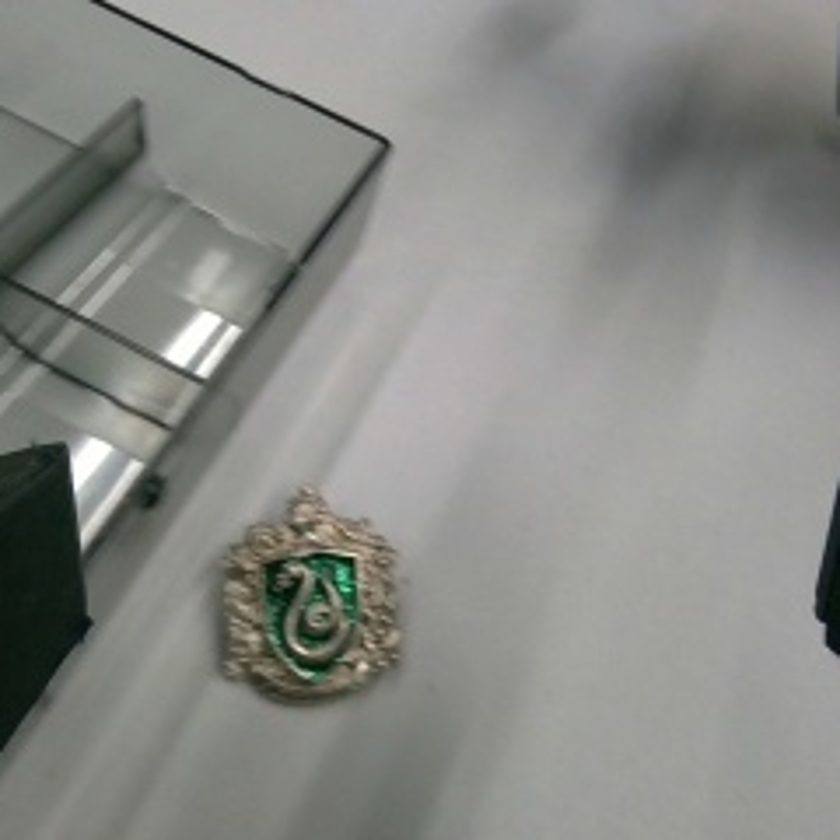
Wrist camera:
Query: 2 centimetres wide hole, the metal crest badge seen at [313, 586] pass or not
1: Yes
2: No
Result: 2
